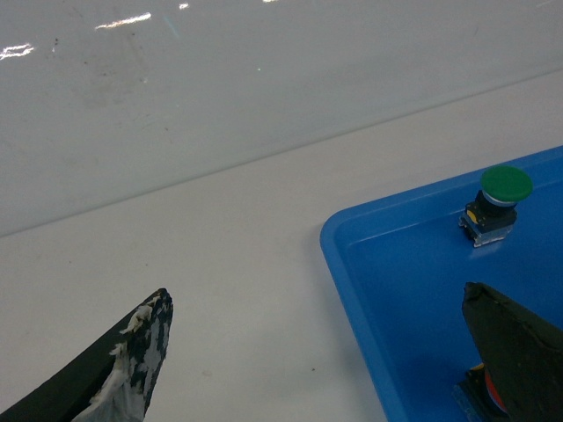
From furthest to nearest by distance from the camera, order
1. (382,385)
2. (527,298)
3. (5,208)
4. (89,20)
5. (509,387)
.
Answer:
(5,208), (89,20), (527,298), (382,385), (509,387)

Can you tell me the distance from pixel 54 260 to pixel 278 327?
0.282 m

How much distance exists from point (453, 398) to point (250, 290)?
19.2cm

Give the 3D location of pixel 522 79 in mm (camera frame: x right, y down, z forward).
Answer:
(331, -206, 510)

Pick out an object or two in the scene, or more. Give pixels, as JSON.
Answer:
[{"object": "red button", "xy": [492, 393]}]

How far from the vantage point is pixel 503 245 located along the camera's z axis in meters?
0.335

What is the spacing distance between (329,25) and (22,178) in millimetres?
405

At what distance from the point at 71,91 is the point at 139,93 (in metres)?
0.069

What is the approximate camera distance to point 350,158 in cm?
44.8

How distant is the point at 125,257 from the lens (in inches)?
15.75

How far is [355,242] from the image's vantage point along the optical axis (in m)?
0.357

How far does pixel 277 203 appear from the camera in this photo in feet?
1.363

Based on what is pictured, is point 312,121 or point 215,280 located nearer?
point 215,280

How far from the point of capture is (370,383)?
0.282m

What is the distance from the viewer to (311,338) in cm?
31.1

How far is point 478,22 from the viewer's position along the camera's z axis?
45.3cm

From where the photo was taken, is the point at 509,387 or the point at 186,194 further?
the point at 186,194

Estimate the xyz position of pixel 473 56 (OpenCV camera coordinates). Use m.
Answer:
(0.244, -0.223, 0.476)
